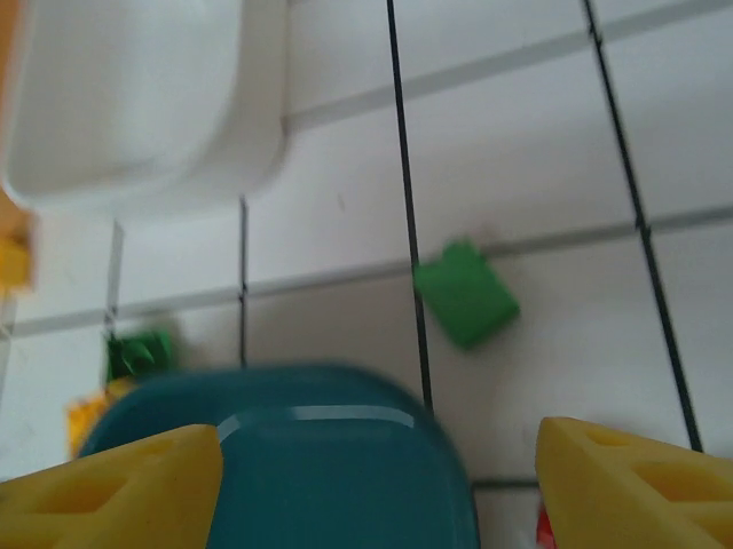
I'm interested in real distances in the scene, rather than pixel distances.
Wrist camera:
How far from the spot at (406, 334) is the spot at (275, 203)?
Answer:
11.0 centimeters
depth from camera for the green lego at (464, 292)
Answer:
19.6 centimeters
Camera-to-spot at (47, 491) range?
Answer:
6.6 centimeters
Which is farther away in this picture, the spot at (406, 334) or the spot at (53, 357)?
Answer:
the spot at (53, 357)
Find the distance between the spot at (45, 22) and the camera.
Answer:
30.3 centimeters
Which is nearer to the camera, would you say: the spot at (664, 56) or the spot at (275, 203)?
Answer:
the spot at (664, 56)
